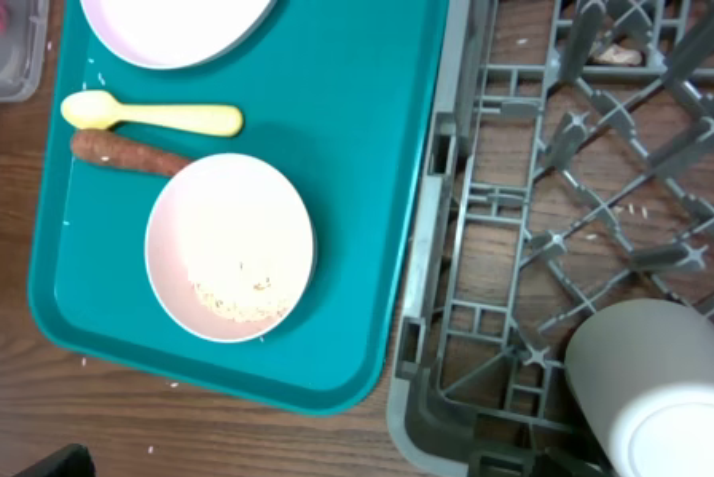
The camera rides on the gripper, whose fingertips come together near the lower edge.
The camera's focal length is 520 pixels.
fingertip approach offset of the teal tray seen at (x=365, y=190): 10.6 inches
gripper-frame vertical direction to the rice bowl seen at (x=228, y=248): down
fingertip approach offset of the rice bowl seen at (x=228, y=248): 10.6 inches
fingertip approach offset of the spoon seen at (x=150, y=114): 13.1 inches
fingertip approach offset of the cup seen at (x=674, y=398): 3.5 inches
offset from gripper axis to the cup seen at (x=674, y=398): right by 5.5 inches, then down by 2.0 inches
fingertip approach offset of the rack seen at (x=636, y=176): 8.9 inches
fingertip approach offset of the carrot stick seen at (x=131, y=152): 12.4 inches
